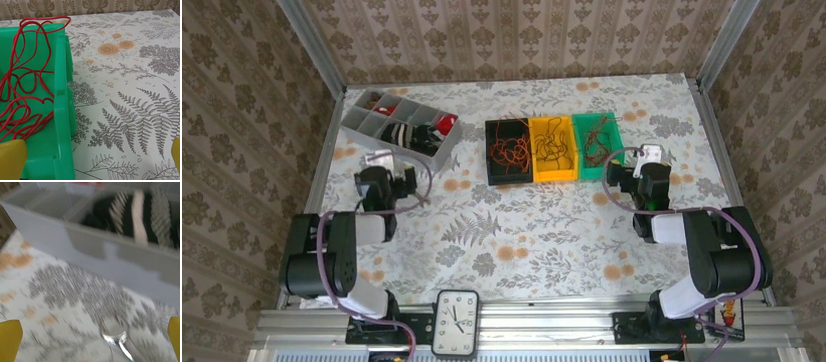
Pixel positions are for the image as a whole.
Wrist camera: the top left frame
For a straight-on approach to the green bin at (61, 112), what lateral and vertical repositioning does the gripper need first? left by 28 millimeters and up by 11 millimeters
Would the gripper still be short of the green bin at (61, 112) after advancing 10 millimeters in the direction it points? yes
